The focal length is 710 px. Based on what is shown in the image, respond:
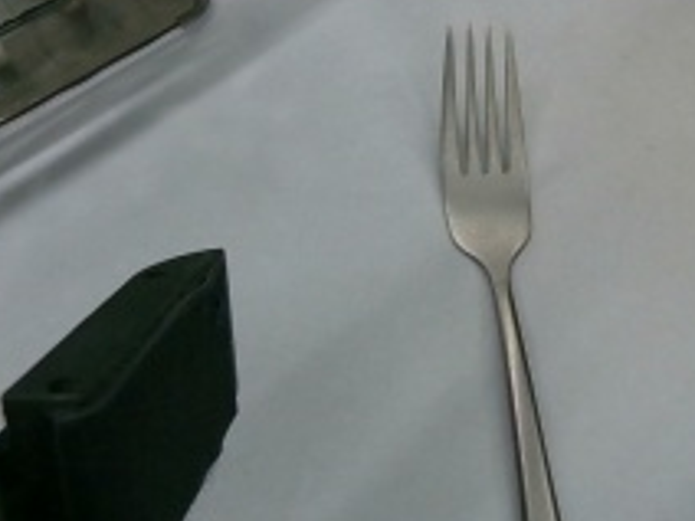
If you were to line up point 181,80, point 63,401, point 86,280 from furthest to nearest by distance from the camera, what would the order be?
1. point 181,80
2. point 86,280
3. point 63,401

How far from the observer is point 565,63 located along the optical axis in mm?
207

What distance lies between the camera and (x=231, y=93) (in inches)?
8.19

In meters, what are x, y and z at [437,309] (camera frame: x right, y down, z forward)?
(0.024, 0.013, 0.182)

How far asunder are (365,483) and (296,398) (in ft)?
0.086

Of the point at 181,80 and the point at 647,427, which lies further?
the point at 181,80

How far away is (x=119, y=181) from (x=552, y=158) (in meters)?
0.119

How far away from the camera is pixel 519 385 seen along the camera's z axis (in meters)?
0.173

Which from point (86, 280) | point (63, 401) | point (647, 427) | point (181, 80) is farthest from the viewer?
point (181, 80)

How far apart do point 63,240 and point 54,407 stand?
0.448ft

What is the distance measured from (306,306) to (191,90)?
0.074m

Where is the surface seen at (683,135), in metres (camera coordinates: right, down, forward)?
(0.099, -0.037, 0.197)

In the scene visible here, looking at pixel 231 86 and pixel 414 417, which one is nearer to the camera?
pixel 414 417

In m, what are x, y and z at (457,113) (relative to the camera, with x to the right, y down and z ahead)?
(0.032, -0.043, 0.203)

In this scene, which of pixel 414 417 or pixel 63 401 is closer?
pixel 63 401

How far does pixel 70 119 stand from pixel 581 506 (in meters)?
0.169

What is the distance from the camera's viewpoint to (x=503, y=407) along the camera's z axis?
172 millimetres

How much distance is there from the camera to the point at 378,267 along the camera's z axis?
0.614 ft

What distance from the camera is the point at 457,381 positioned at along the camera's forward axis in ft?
0.575

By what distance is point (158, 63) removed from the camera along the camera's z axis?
0.212 m

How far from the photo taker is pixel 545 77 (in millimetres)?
206

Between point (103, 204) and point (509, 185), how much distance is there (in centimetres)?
10.9

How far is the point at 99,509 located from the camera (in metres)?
0.069
